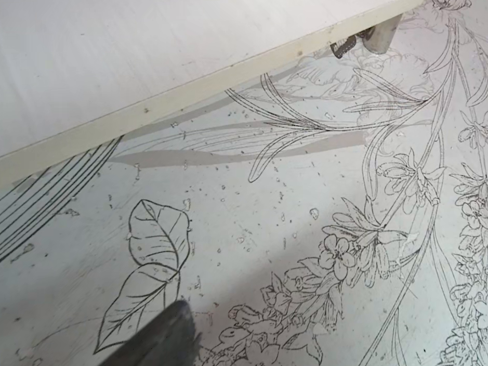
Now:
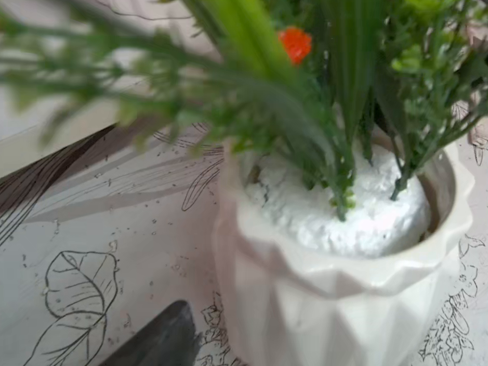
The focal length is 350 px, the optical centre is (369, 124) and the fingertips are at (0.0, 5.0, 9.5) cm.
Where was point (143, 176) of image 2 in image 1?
[215, 135]
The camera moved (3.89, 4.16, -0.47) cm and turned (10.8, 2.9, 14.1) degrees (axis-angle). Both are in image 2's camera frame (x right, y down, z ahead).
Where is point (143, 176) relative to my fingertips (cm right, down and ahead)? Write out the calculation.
Same point in image 1: (215, 135)
Lens distortion: small
Corrected for the turn = (215, 135) rotated by (-10.8, -2.9, -14.1) degrees = (204, 245)
Disparity in y = 245 - 176 = 69 px
Pixels from centre = 245 - 124 = 121 px
Depth = (focal length × move down - pixels from centre × move ahead) / disparity = (350 × 4.16 - 121 × (-0.47)) / 69 = (1456 - (-56.87)) / 69 = 1512.87 / 69 = 21.9 cm
Right of the camera ≈ -14.1 cm
Down from the camera ≈ 3.1 cm
From the fingertips = (right, down, depth) - fingertips = (-14.1, 3.1, 21.9) - (0.0, 5.0, 9.5) = (-14.1, -1.9, 12.4) cm
Between the fingers? no
